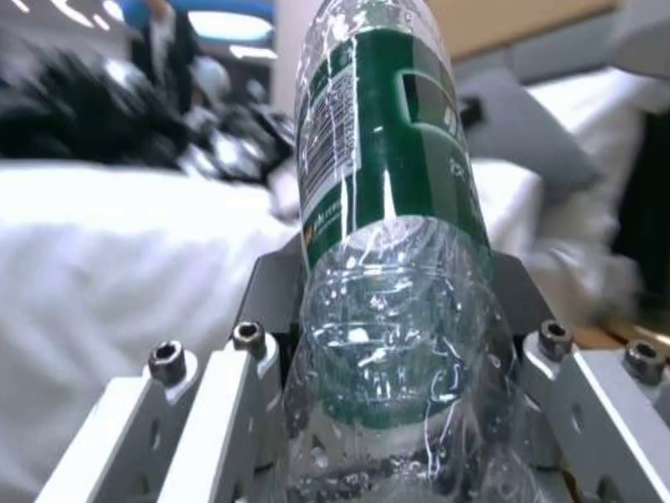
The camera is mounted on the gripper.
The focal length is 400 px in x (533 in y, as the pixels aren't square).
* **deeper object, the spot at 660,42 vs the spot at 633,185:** spot at 633,185
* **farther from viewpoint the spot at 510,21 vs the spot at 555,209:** spot at 510,21
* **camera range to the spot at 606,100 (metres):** 0.748
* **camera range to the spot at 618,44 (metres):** 0.663
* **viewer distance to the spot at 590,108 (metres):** 0.744
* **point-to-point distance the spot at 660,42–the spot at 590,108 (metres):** 0.134
